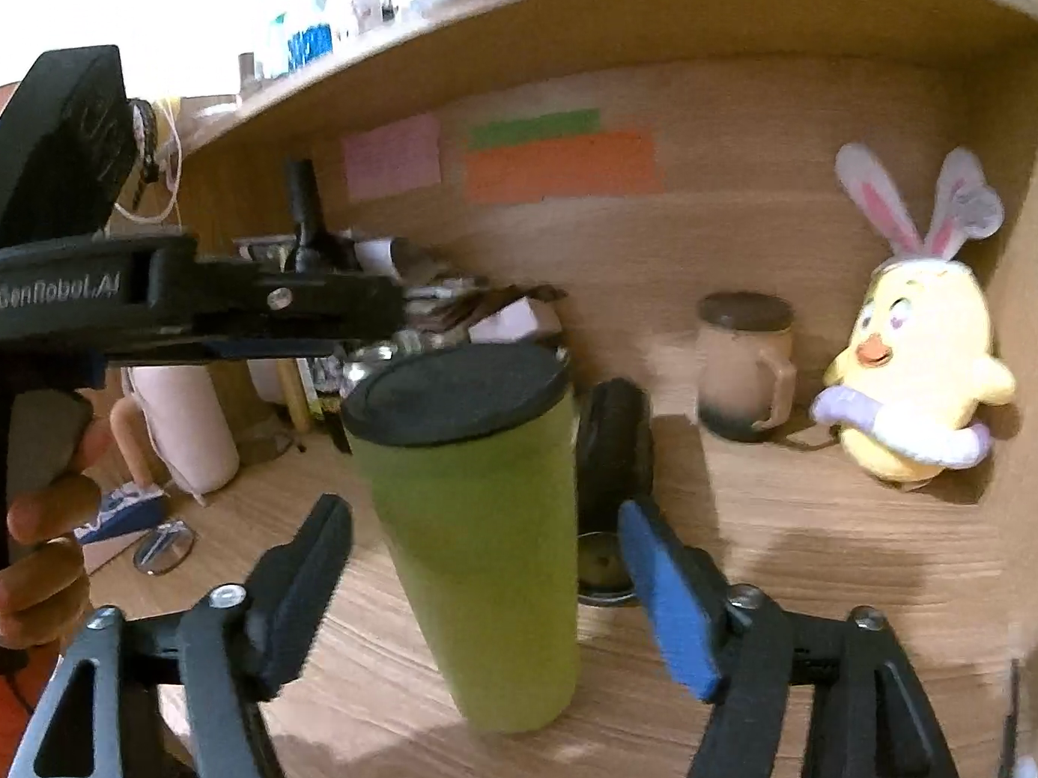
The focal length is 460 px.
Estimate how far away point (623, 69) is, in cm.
34.6
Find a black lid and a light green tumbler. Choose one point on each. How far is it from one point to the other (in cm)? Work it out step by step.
Black lid: pixel (464, 392), depth ≈ 12.1 cm
Light green tumbler: pixel (460, 436), depth ≈ 10.2 cm
Gap in the image plane ≈ 0.9 cm
Depth gap = 12.1 - 10.2 = 1.9 cm
Total distance = √(gap in the image plane² + depth gap²) = √(0.9² + 1.9²) = 2.1 cm
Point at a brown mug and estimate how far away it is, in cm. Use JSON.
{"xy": [744, 341], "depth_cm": 32.4}
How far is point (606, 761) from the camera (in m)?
0.156
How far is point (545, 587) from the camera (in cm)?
13.1
